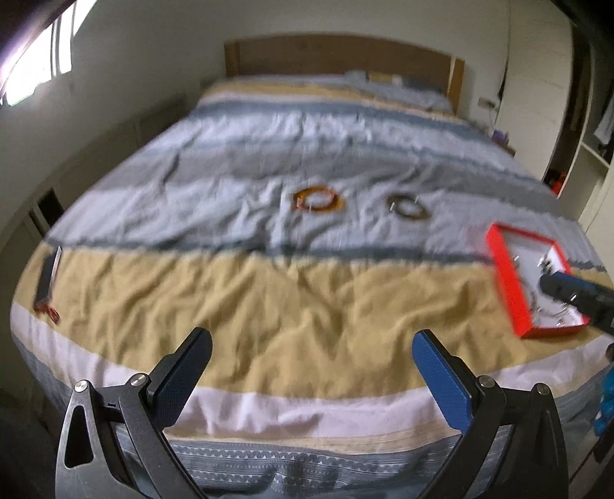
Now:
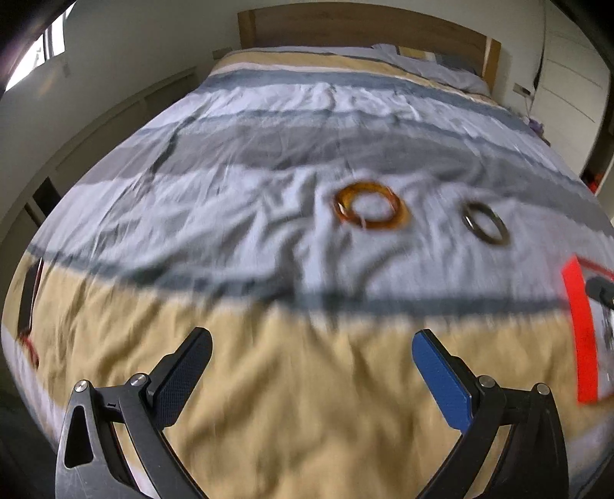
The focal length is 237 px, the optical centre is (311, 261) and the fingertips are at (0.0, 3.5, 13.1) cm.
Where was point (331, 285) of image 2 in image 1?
[287, 242]
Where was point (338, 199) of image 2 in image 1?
[296, 196]
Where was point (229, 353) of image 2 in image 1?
[224, 278]
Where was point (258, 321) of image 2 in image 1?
[242, 260]
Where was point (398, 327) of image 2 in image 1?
[329, 263]
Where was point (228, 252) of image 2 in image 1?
[224, 227]
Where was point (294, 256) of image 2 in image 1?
[266, 228]
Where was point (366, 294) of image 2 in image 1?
[310, 247]
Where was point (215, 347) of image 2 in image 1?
[215, 277]
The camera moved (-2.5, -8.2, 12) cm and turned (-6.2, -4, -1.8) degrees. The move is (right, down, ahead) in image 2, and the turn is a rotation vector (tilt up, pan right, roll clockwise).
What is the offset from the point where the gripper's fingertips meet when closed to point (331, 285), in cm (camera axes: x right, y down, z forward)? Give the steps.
Same point in image 1: (287, 242)
Lens distortion: small
Without the rotation = (287, 242) rotated by (6.2, 4, 1.8) degrees = (304, 216)
Shift in y = 216 − 285 = -69 px
Pixels from centre = 216 − 261 = -45 px
Depth = (focal length × move down − pixels from centre × move ahead) / shift = (237 × (-8.2) − (-45) × 12) / (-69) = (-1943.4 − (-540)) / (-69) = -1403.4 / (-69) = 20.3 cm
Right of the camera = (x − centre x) × depth / focal length = (331 − 311) × 20.3 / 237 = 1.7 cm
Down from the camera = (y − centre y) × depth / focal length = (285 − 261) × 20.3 / 237 = 2.1 cm
Offset = (right, down, depth) − fingertips = (1.7, 2.1, 20.3) − (0.0, 3.5, 13.1) = (1.7, -1.4, 7.2) cm
Between the fingers? no
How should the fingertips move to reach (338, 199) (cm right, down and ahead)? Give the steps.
Same point in image 1: (296, 196)
Lens distortion: small
Without the rotation = (296, 196) rotated by (6.2, 4, 1.8) degrees = (315, 167)
Shift in y = 167 − 199 = -32 px
Pixels from centre = 167 − 261 = -94 px
Depth = (focal length × move down − pixels from centre × move ahead) / shift = (237 × (-8.2) − (-94) × 12) / (-32) = (-1943.4 − (-1128)) / (-32) = -815.4 / (-32) = 25.5 cm
Right of the camera = (x − centre x) × depth / focal length = (338 − 311) × 25.5 / 237 = 2.9 cm
Down from the camera = (y − centre y) × depth / focal length = (199 − 261) × 25.5 / 237 = -6.7 cm
Offset = (right, down, depth) − fingertips = (2.9, -6.7, 25.5) − (0.0, 3.5, 13.1) = (2.9, -10.2, 12.4) cm
Between the fingers? no
